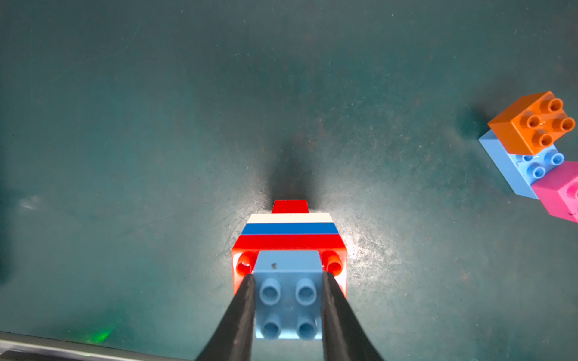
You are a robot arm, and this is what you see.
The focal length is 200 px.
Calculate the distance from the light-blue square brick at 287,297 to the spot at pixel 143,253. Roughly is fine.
The distance is about 206 mm.
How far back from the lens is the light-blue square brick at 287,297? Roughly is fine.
86 mm from the camera.
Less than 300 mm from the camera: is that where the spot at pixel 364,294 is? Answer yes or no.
Yes
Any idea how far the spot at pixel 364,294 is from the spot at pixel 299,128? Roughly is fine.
Looks like 173 mm.
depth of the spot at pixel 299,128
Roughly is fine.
190 mm from the camera.
